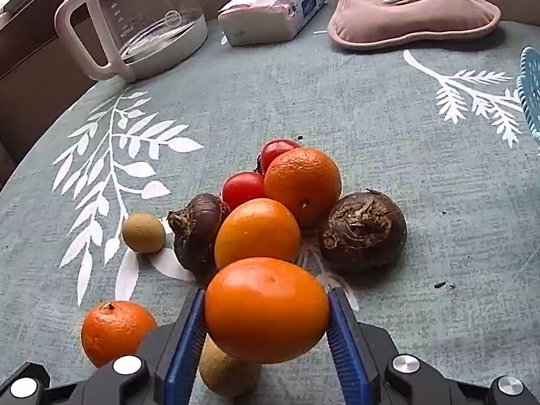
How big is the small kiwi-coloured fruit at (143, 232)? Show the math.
Actual size ≈ 2.5 cm
Edge pixels: (143, 213), (143, 253)
Size in the image = 253 - 213 = 40 px
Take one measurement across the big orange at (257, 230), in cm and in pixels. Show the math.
Actual size ≈ 3.7 cm
Edge pixels: (217, 235), (298, 226)
Size in the image = √((298 - 217)² + (235 - 226)²) = 81 px
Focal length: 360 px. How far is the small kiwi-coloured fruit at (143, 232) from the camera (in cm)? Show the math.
Distance = focal length · actual size / size in the image = 360 · 2.5 / 40 = 22.5 cm
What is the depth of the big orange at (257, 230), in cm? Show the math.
Distance = focal length · actual size / size in the image = 360 · 3.7 / 81 = 16.4 cm
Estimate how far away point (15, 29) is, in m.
0.629
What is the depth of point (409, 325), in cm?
13.6
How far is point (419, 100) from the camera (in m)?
0.228
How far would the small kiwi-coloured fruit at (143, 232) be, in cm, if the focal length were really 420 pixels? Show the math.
Distance = focal length · actual size / size in the image = 420 · 2.5 / 40 = 26.2 cm
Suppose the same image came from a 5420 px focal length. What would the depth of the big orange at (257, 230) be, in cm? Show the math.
Distance = focal length · actual size / size in the image = 5420 · 3.7 / 81 = 247.6 cm
